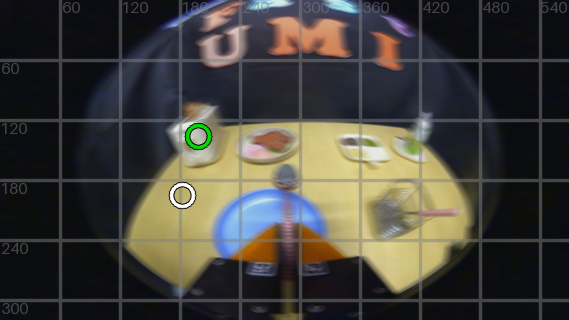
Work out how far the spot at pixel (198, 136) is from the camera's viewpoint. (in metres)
~0.345 m

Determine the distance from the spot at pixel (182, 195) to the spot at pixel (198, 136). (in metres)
~0.197 m

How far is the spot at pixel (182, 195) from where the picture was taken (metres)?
~0.320 m

